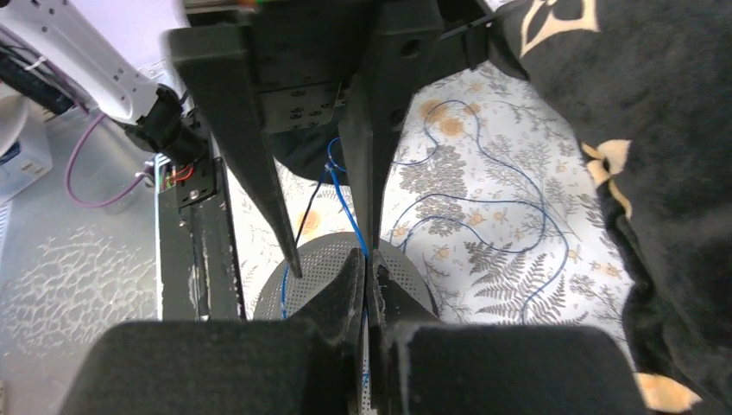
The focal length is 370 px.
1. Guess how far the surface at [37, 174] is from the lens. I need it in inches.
29.0
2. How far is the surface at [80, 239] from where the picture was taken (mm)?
638
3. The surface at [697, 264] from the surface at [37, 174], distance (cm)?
102.5
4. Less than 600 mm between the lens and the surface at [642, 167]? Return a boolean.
true
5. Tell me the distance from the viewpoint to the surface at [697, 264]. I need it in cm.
28.1
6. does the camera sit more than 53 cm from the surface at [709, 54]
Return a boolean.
false
